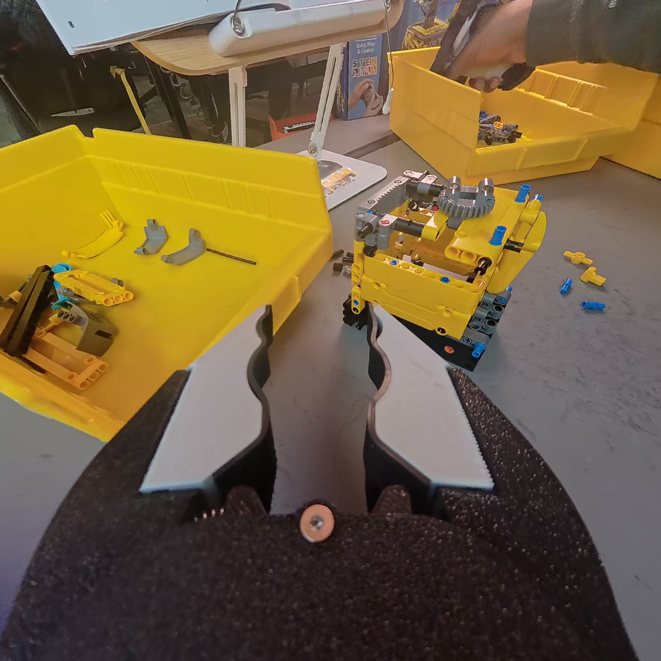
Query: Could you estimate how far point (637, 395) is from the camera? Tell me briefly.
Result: The camera is separated from point (637, 395) by 19.4cm.
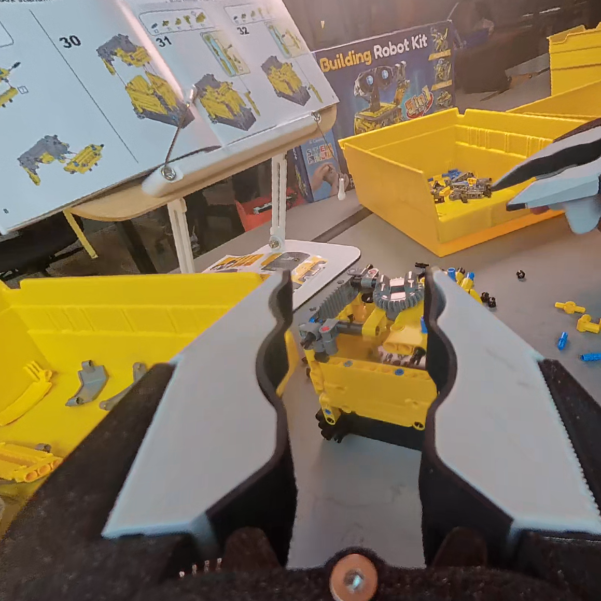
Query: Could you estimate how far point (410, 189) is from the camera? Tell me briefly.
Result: The camera is separated from point (410, 189) by 46.0cm.
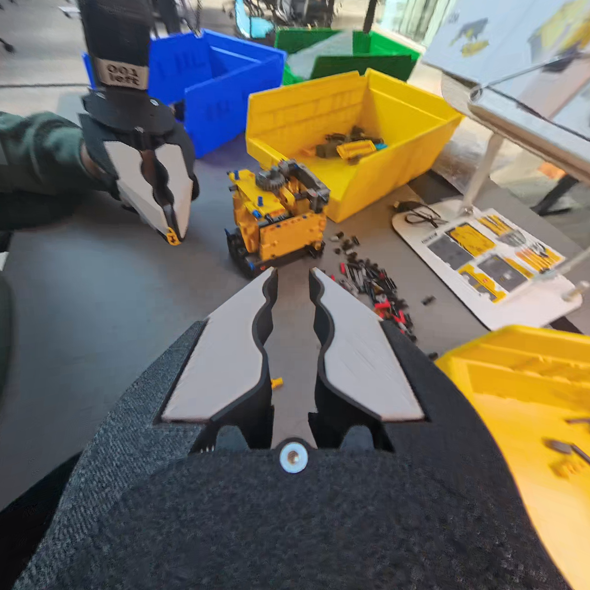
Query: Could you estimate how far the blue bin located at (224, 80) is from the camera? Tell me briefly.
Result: The camera is separated from the blue bin located at (224, 80) by 39.5cm.
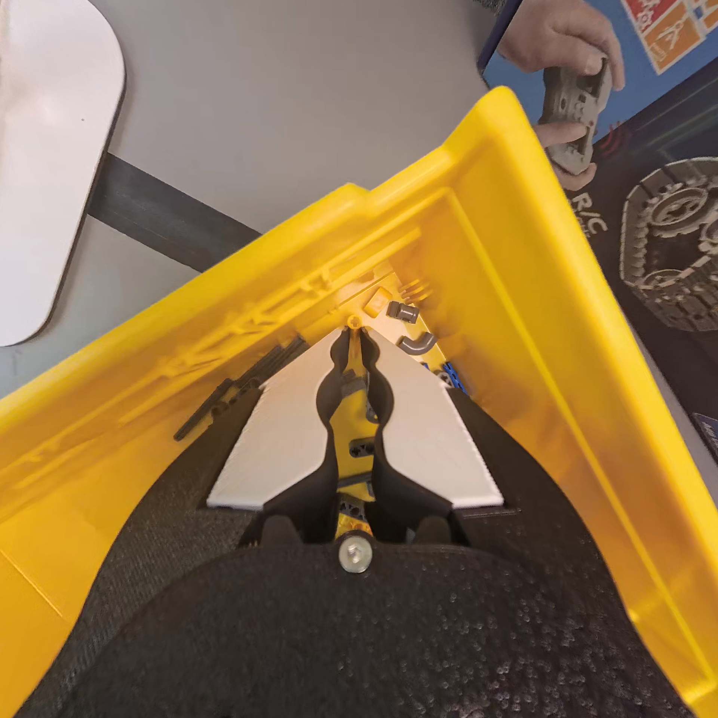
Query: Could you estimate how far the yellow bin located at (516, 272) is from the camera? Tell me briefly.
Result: The camera is separated from the yellow bin located at (516, 272) by 7.8cm.
